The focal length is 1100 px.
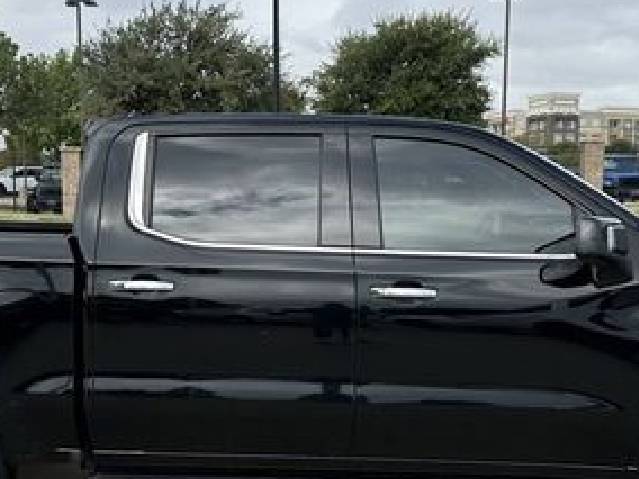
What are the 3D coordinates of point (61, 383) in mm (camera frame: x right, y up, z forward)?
(-1057, -590, 4460)

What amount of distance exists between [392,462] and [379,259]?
2.73ft

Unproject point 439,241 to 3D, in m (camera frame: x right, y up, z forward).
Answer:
(0.49, -0.01, 4.49)

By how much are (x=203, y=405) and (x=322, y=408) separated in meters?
0.48

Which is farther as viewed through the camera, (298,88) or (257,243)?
(298,88)

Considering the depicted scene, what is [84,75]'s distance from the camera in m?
30.3

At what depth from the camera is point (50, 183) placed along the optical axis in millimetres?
32316

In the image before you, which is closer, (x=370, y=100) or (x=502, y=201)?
(x=502, y=201)

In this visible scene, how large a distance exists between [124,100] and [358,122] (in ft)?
83.8

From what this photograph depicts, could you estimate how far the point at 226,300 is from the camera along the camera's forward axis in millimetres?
4404

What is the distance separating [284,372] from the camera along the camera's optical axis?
441cm

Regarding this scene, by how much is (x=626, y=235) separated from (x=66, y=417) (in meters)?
2.39

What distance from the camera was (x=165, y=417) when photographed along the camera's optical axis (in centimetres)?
445

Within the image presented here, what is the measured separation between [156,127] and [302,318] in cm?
108

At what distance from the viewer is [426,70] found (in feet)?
119

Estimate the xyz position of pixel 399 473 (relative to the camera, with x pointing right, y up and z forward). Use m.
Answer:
(0.33, -0.97, 4.51)

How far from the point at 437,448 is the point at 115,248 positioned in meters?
1.55

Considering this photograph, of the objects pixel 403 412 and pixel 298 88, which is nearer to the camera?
pixel 403 412

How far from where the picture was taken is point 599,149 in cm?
3924

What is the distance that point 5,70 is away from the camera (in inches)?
2184

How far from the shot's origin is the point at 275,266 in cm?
444
